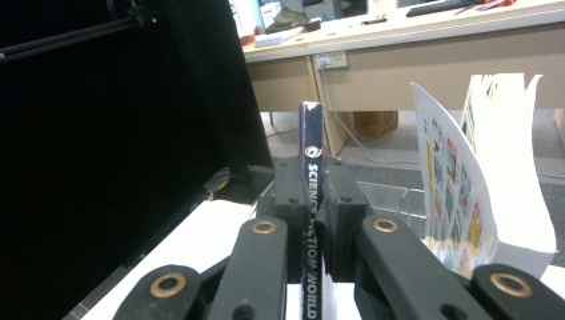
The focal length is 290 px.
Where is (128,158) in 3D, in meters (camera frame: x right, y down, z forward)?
(-0.704, -0.012, 1.321)

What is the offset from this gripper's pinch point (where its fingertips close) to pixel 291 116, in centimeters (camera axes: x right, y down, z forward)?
(7.1, -40.7, 253.5)

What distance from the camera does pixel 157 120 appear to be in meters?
1.422

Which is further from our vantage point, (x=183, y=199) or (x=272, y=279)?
(x=183, y=199)

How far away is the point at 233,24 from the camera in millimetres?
1288

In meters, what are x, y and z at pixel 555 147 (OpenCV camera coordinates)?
(1.401, -0.069, 1.480)

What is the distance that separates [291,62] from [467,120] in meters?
1.517

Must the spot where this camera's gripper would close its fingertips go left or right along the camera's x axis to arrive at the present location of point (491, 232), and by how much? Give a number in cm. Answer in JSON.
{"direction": "right", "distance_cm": 8.0}

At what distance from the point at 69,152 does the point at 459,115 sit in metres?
2.196

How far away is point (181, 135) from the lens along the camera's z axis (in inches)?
61.01

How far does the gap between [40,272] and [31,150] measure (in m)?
0.464

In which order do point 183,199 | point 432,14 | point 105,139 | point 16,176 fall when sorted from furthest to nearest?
point 183,199
point 432,14
point 105,139
point 16,176

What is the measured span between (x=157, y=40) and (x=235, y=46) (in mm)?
369

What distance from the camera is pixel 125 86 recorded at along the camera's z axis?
1267mm

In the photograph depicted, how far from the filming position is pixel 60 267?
44.80 inches

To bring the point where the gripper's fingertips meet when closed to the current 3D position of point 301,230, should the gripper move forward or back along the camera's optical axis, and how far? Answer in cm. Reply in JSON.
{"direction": "back", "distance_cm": 3.3}

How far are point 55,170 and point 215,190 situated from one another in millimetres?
849

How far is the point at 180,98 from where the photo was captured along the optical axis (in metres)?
1.506

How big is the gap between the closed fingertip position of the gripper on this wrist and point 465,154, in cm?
11.4

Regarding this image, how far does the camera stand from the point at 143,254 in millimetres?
1436

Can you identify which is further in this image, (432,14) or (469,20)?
(432,14)

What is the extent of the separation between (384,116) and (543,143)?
0.832 m

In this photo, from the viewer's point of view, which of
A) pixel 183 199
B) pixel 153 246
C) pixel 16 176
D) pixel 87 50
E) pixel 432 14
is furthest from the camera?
pixel 183 199

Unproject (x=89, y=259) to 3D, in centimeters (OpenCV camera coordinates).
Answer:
(-82.2, 42.2, 122.8)

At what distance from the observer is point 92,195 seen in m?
1.209

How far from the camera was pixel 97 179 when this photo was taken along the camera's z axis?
1.222 metres

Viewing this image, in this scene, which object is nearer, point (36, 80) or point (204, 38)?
point (36, 80)
